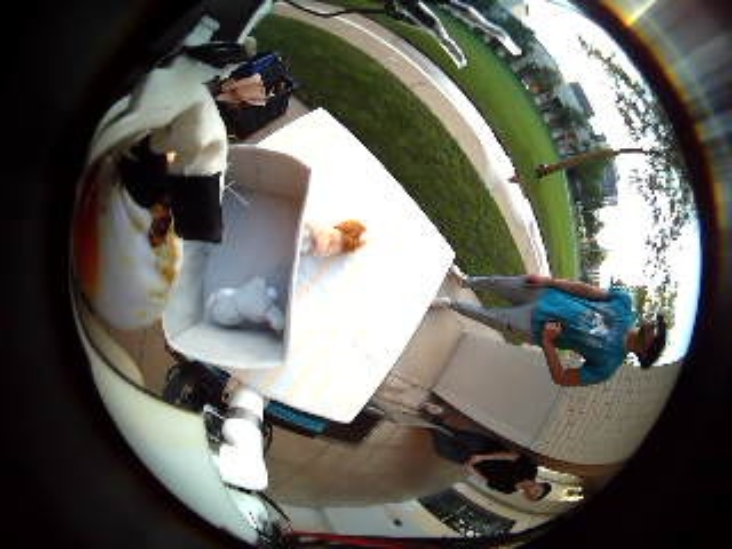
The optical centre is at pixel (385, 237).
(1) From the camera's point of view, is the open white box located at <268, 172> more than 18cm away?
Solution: Yes
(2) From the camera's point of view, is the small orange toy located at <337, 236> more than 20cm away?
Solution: Yes
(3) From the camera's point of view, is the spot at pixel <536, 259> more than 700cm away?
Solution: No
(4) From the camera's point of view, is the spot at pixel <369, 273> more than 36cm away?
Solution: Yes
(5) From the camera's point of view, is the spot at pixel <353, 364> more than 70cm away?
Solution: No
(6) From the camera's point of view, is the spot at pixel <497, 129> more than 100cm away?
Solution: Yes
